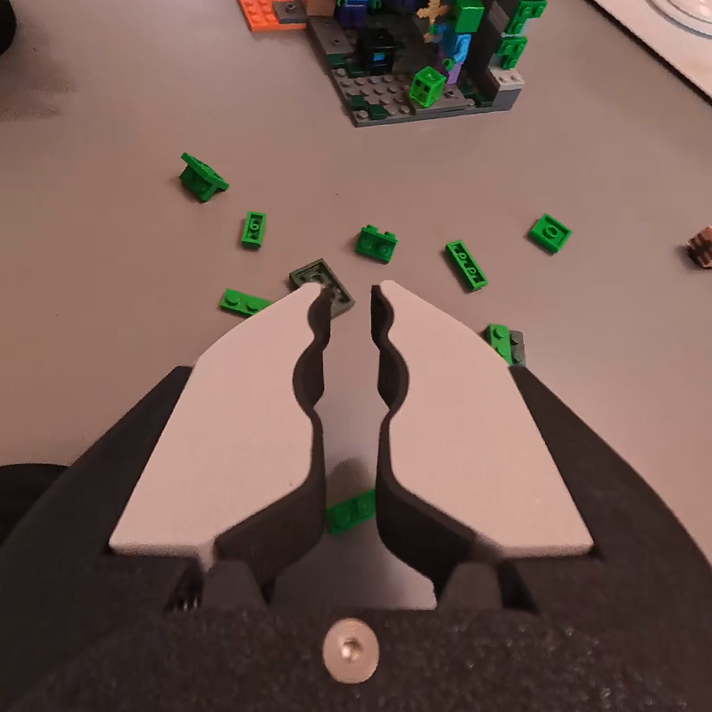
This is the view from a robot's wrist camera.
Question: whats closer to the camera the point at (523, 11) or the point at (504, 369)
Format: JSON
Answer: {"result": "point at (504, 369)"}

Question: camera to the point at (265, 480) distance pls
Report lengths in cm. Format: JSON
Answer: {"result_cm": 7}

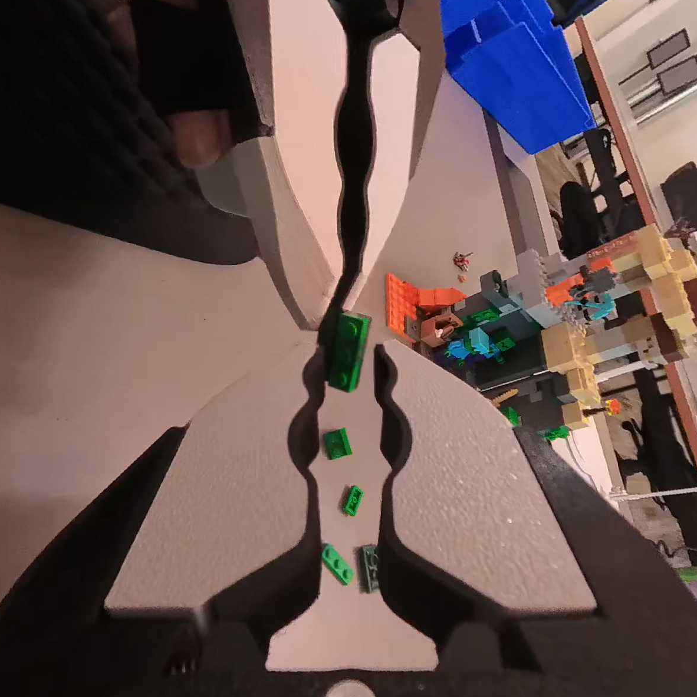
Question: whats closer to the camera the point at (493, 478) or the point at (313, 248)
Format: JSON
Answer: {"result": "point at (493, 478)"}

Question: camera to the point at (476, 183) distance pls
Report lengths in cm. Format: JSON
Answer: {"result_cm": 60}

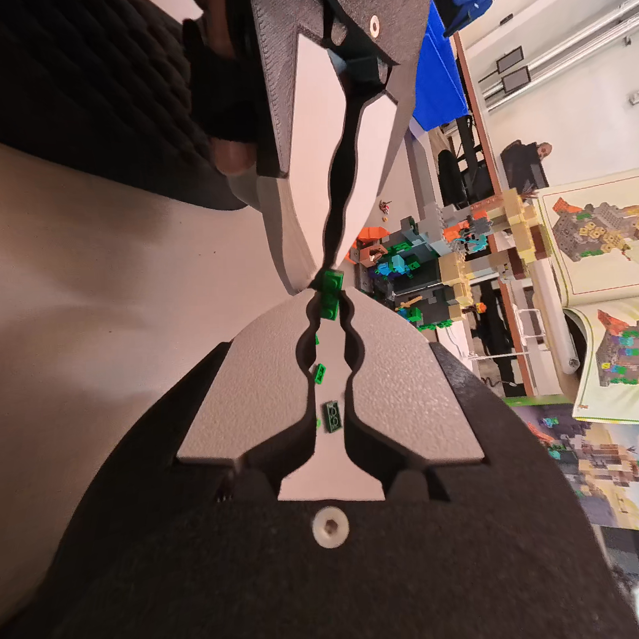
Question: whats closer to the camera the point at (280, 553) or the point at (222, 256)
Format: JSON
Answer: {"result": "point at (280, 553)"}

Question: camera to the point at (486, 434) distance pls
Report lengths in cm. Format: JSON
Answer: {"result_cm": 7}

